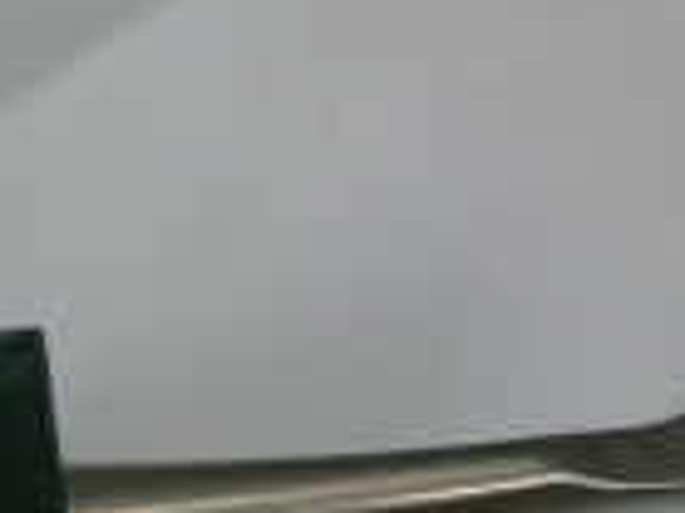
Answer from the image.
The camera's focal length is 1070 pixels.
From the viewpoint of this shot, is the spot at <248, 249> under 10 cm away? Return a boolean. Answer: False
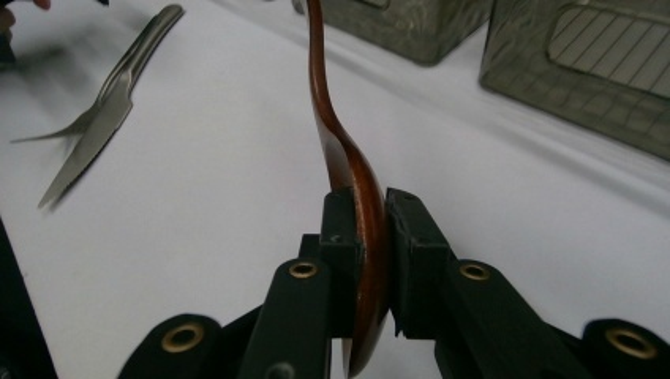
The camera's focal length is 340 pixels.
From the viewpoint of this shot, is the spot at <541, 307> under 19 cm away? Return a boolean. Answer: True
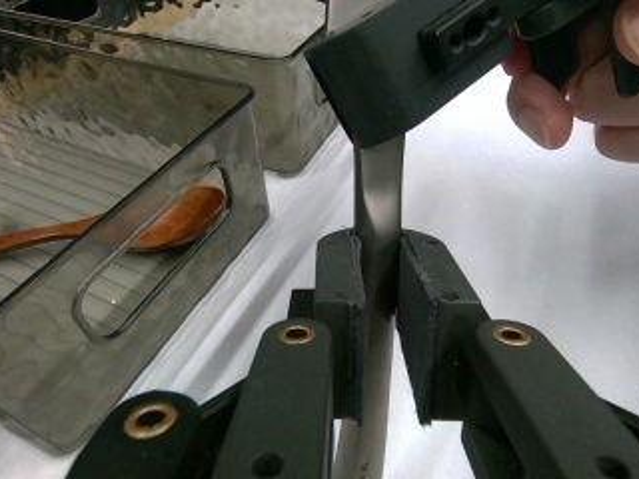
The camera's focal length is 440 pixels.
From the viewpoint of this shot, is the spot at <224, 92> under 8.6 cm away? Return a boolean. Answer: False
